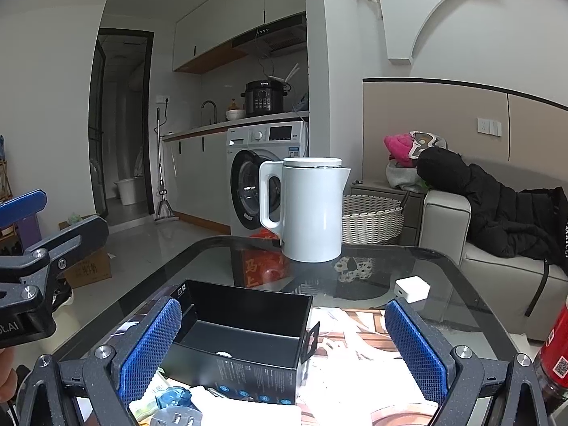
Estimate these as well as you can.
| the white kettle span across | 194 mm |
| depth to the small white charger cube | 383 mm |
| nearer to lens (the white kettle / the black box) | the black box |
